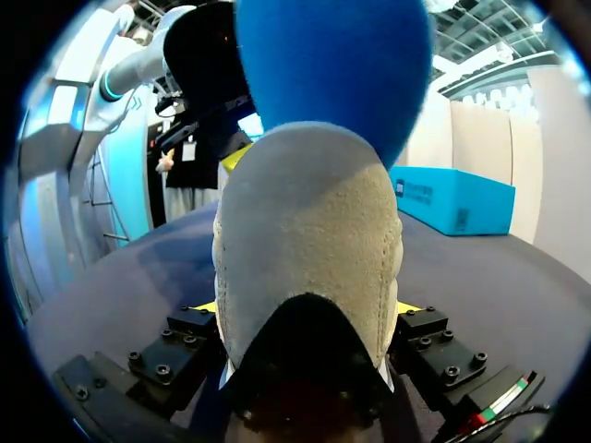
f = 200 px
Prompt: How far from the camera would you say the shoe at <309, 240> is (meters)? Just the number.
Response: 0.058

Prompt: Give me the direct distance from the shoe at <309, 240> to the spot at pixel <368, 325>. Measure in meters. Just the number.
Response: 0.038

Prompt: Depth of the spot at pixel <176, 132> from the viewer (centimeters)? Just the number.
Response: 10.6

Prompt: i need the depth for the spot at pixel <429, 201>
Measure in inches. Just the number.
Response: 15.7

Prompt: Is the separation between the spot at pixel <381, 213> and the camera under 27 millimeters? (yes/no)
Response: No

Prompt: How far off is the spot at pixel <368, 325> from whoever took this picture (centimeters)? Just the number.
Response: 6.1

